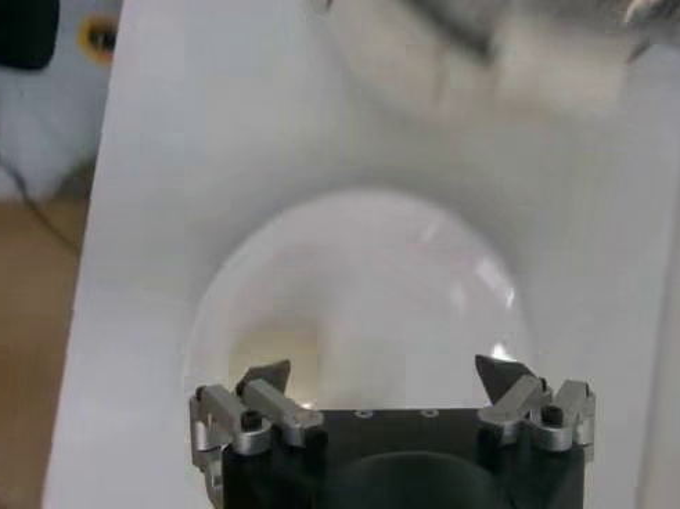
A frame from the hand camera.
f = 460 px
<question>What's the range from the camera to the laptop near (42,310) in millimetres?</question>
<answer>Not visible.</answer>
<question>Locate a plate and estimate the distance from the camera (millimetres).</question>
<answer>(362,278), 409 mm</answer>
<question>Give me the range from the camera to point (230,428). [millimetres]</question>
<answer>Approximately 149 mm.</answer>
